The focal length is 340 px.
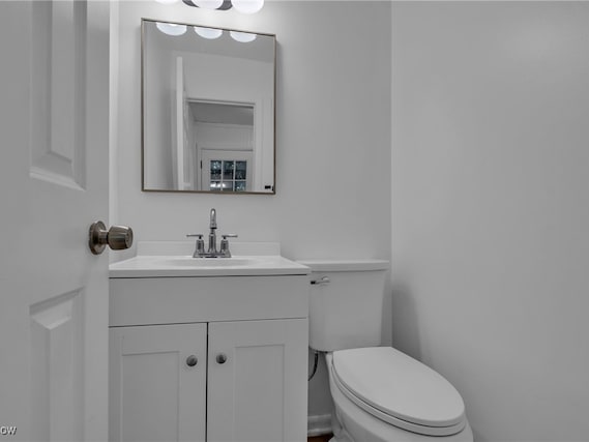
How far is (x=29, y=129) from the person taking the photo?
14.6 inches

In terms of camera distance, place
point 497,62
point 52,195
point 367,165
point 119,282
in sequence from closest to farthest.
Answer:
point 52,195 < point 119,282 < point 497,62 < point 367,165

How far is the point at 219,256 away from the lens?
4.45 ft

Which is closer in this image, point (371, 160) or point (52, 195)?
point (52, 195)

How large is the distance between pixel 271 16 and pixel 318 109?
46 centimetres

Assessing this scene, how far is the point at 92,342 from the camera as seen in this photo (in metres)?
0.54

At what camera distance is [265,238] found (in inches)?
60.1

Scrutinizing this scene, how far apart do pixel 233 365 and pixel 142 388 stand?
25 cm

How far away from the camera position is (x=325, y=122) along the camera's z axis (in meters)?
1.61

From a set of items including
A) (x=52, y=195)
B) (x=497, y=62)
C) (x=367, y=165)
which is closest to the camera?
(x=52, y=195)

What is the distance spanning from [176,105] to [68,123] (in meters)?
1.06

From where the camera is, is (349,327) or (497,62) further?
(349,327)

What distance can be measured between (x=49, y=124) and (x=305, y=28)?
1450 millimetres

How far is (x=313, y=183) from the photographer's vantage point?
1.58 meters

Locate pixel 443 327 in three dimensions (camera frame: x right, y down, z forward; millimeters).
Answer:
(578, 413, 1341)

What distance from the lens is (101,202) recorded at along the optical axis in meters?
0.59

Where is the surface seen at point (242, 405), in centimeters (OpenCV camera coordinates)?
(-15, 54, 100)

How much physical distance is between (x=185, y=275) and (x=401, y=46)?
145cm

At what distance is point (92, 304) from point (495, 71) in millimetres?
1290

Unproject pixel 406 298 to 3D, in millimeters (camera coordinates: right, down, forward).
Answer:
(510, 355, 1579)

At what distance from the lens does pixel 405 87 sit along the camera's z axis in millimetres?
1602

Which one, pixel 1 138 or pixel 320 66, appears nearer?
pixel 1 138

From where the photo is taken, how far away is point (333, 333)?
1386 millimetres
